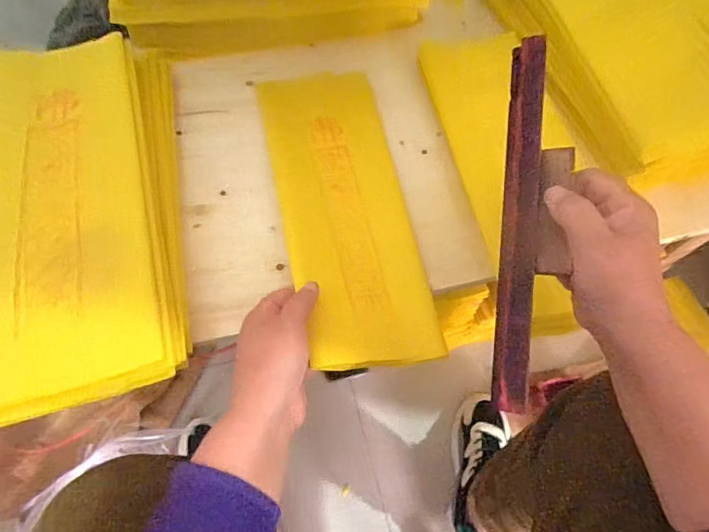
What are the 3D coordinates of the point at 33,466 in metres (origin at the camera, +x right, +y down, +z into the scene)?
(-0.500, 0.312, 0.698)

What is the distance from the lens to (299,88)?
53.2 centimetres

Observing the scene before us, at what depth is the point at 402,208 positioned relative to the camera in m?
0.470

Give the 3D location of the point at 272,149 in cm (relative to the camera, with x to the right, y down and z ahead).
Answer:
(-8.9, -12.6, 48.4)

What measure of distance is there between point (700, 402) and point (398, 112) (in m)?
0.425

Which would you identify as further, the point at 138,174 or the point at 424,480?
the point at 424,480

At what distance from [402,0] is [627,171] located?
1.172 feet

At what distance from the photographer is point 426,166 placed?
1.649ft

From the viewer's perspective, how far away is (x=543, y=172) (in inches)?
12.06

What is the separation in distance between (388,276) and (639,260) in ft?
0.681

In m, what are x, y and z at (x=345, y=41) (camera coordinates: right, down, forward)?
(-0.013, -0.307, 0.614)

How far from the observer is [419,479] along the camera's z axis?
72.9 centimetres

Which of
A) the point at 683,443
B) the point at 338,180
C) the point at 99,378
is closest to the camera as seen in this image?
the point at 683,443

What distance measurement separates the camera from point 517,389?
28.2cm

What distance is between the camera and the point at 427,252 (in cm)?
46.0

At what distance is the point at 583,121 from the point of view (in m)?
0.522

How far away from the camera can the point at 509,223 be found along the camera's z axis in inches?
11.93

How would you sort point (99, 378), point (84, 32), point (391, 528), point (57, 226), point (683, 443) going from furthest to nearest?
point (391, 528)
point (84, 32)
point (57, 226)
point (99, 378)
point (683, 443)

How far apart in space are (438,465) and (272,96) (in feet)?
2.009

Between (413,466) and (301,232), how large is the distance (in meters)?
0.501

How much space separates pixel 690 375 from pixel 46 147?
1.738 feet

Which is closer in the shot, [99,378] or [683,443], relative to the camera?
[683,443]

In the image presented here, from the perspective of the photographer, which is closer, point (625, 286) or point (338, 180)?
point (625, 286)
